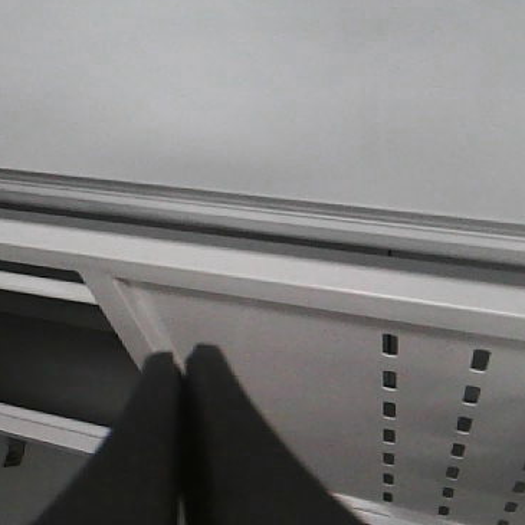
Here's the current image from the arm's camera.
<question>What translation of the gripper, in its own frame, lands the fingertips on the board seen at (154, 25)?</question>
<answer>9 mm to the left, 49 mm up, 120 mm forward</answer>
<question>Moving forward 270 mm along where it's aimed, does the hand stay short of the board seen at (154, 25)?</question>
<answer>no</answer>
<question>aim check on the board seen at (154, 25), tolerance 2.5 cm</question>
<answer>no</answer>
